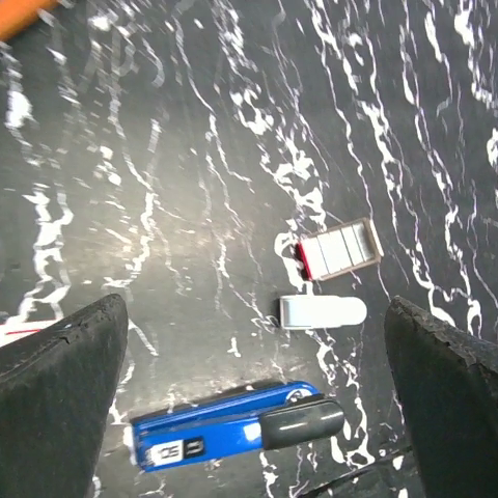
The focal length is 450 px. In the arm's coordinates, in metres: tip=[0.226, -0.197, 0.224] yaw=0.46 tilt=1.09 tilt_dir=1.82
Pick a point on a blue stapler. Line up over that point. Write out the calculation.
Blue stapler: at (274, 417)
Where the gripper would land: (152, 320)
Gap right in the image ≈ 0.079 m
Gap up in the image ≈ -0.067 m
Image right, in the arm's axes = (cos(yaw), sin(yaw)) = (cos(0.46), sin(0.46)) = (0.896, 0.444)
Image up, in the arm's axes = (-sin(yaw), cos(yaw)) = (-0.444, 0.896)
Move = gap right × image right + gap up × image up = 0.079 × (0.896, 0.444) + (-0.067) × (-0.444, 0.896) = (0.101, -0.025) m
Goal = tip + move = (0.226, -0.197) + (0.101, -0.025) = (0.327, -0.222) m
Length of the move = √(0.101² + (-0.025)²) = 0.104 m
Lined up already (within 0.02 m)? 0.104 ≥ 0.02, so no
